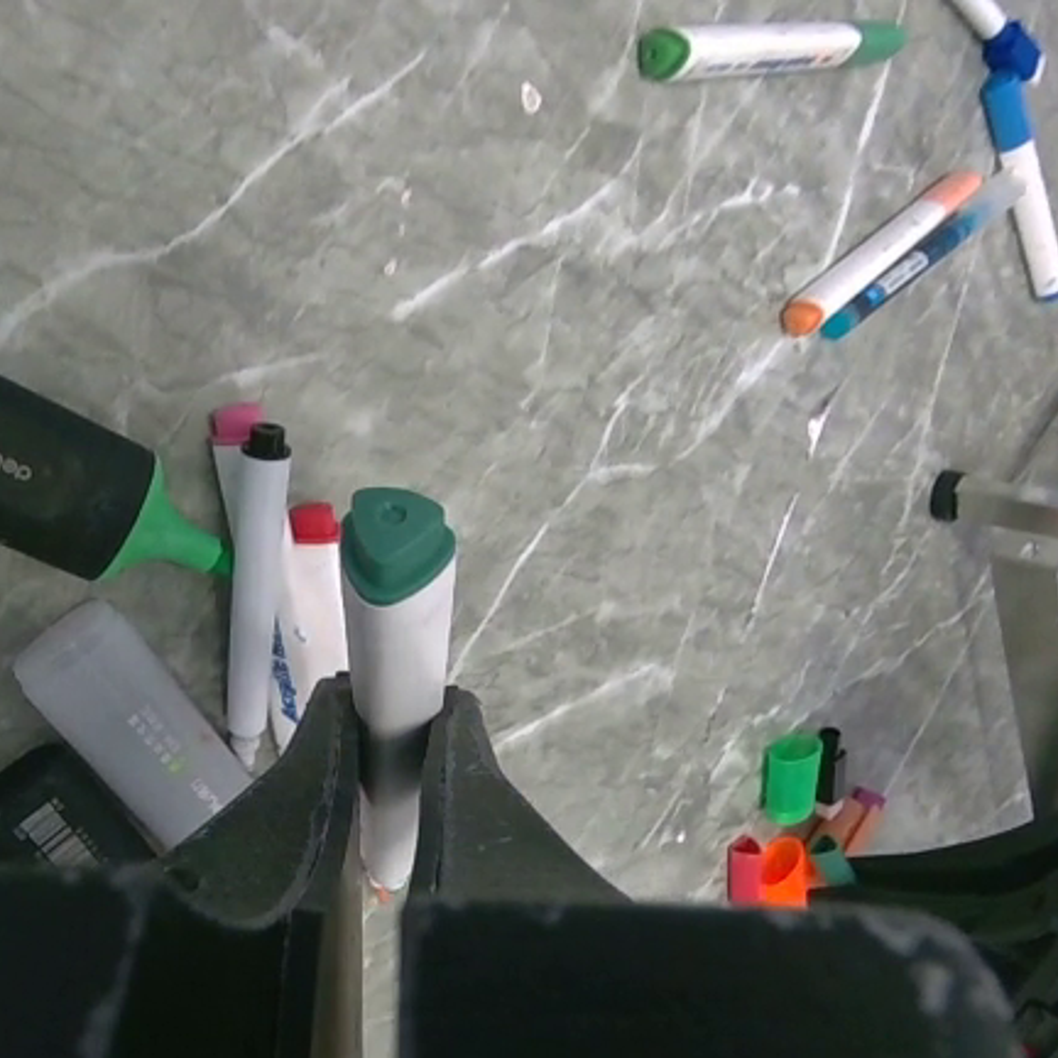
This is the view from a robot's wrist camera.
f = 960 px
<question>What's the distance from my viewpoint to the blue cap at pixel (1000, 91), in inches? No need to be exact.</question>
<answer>Approximately 15 inches.</answer>
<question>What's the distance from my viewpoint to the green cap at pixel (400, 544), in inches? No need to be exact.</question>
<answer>Approximately 4 inches.</answer>
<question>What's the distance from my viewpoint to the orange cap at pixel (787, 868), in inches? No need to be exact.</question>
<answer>Approximately 16 inches.</answer>
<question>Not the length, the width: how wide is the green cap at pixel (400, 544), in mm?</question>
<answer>roughly 12 millimeters</answer>
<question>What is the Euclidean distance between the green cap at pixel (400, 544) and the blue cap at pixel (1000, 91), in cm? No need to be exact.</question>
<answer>approx 40 centimeters</answer>
